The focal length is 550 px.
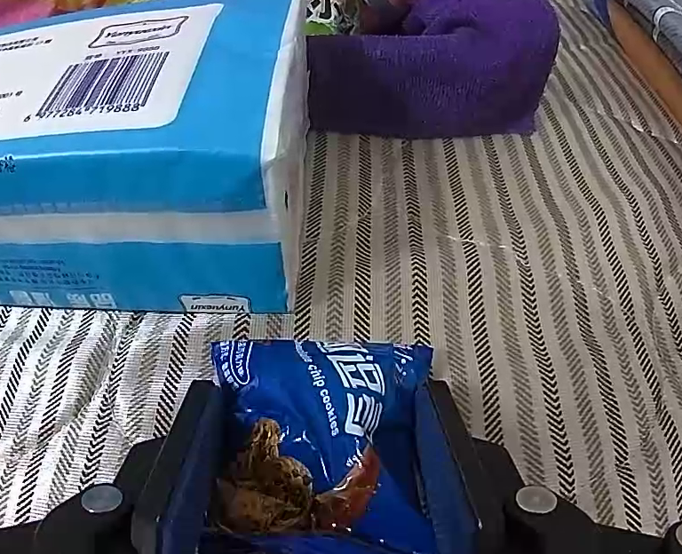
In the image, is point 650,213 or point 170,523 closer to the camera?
point 170,523

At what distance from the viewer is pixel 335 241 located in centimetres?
16.5

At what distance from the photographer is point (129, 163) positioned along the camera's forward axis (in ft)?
0.35

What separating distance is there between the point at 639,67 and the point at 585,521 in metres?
0.25

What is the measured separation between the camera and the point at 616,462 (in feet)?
0.39

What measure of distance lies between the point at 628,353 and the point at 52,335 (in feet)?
0.54

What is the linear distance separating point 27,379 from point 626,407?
0.16m

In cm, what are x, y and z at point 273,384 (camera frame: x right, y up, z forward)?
(-1.4, -2.3, 11.4)

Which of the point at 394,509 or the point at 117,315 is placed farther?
the point at 117,315

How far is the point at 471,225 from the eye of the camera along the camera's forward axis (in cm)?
17.0

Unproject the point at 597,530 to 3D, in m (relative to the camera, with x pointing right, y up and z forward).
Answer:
(0.038, -0.038, 0.069)

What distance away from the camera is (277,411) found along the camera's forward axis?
0.11 metres

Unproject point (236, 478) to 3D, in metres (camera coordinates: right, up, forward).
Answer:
(-0.021, -0.042, 0.106)

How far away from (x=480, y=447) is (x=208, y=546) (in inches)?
2.23

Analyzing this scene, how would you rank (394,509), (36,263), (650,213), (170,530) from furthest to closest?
(650,213) → (36,263) → (394,509) → (170,530)

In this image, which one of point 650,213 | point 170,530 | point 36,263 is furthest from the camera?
point 650,213

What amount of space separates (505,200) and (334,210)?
2.28 inches

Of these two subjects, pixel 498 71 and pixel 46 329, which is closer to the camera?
pixel 46 329

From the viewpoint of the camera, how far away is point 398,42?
17.4 centimetres

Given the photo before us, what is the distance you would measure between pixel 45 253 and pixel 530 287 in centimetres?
13.5

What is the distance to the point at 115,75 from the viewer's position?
121 millimetres

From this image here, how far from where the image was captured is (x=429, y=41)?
174 mm

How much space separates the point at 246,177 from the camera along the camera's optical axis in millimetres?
109
